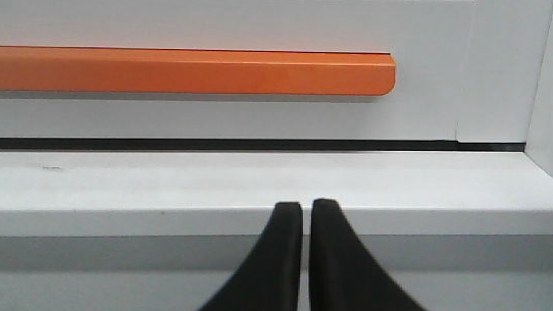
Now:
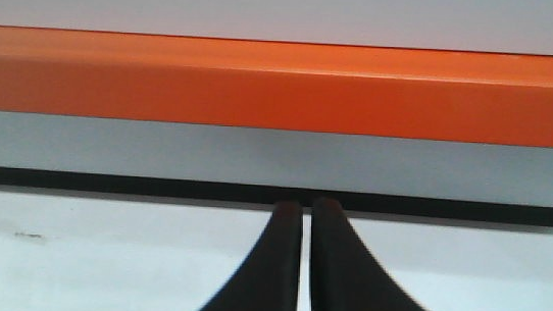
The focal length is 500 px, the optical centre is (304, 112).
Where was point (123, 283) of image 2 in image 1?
[116, 186]
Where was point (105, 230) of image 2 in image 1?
[100, 164]
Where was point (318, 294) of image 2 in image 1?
on the gripper
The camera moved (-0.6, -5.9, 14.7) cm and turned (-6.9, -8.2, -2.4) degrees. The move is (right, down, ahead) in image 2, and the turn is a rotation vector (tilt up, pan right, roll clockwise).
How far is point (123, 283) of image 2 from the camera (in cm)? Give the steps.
Match in image 1: (116, 186)
Lens distortion: small
Without the rotation = (116, 186) rotated by (6.9, 8.2, 2.4) degrees = (194, 117)
Shift in y = 117 - 283 = -166 px
Pixels from centre = 117 - 112 = 5 px
Depth = (focal length * move down - pixels from centre * move ahead) / shift = (500 * (-5.9) - 5 * 14.7) / (-166) = (-2950 - 73.5) / (-166) = -3023.5 / (-166) = 18.2 cm
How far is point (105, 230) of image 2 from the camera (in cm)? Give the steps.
Match in image 1: (100, 164)
Lens distortion: small
Without the rotation = (100, 164) rotated by (6.9, 8.2, 2.4) degrees = (179, 96)
Shift in y = 96 - 230 = -134 px
Pixels from centre = 96 - 112 = -16 px
Depth = (focal length * move down - pixels from centre * move ahead) / shift = (500 * (-5.9) - (-16) * 14.7) / (-134) = (-2950 - (-235.2)) / (-134) = -2714.8 / (-134) = 20.3 cm
